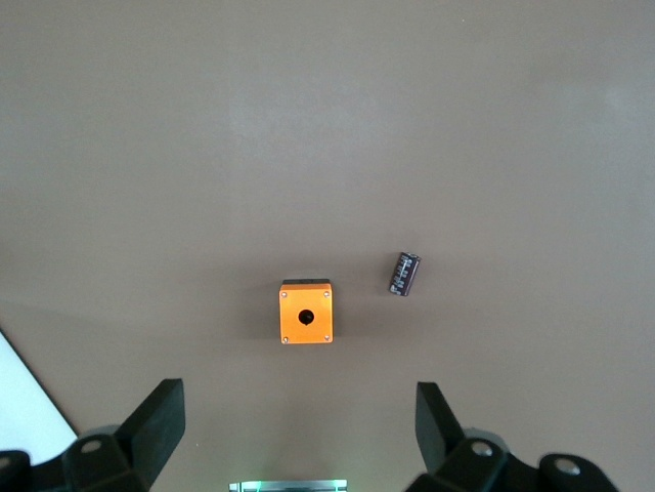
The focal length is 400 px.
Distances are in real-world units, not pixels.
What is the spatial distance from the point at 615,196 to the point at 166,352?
2.402ft

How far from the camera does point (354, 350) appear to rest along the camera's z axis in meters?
0.625

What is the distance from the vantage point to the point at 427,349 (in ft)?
2.064

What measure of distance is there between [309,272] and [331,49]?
0.319 meters

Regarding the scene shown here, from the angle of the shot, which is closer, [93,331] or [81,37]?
[81,37]

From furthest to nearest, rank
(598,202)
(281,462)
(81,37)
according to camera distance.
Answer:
1. (281,462)
2. (598,202)
3. (81,37)

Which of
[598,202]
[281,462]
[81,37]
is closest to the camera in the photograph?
[81,37]

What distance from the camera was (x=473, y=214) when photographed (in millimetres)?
596

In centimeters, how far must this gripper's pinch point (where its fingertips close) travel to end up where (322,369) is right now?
48.4

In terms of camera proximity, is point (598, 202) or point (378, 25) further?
point (598, 202)

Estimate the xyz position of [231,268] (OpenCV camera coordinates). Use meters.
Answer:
(-0.148, 0.031, 0.597)

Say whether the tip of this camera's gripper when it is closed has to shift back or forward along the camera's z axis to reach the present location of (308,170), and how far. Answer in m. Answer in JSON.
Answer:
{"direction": "forward", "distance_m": 0.413}

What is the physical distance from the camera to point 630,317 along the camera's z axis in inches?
24.88

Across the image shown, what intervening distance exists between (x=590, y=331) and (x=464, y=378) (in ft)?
0.711

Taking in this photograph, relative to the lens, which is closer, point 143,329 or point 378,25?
point 378,25

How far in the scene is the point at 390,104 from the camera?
22.23 inches

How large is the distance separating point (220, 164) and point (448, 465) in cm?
53.5

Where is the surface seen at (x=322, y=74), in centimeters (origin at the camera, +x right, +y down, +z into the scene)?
(-1.0, -24.3, 55.4)

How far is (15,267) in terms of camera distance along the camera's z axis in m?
0.585

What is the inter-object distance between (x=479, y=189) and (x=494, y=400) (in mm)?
347

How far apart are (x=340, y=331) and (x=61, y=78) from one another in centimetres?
53.8

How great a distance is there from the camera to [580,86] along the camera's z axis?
56.9 centimetres

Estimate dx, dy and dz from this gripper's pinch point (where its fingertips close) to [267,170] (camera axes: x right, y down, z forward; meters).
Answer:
(-0.080, -0.171, 0.411)

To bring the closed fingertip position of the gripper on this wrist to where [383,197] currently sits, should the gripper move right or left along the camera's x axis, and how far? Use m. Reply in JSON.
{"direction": "right", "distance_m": 0.089}

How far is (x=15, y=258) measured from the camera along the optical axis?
58.3 cm

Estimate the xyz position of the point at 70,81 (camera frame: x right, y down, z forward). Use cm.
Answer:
(-36.1, -23.0, 54.5)

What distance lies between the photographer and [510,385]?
645 millimetres
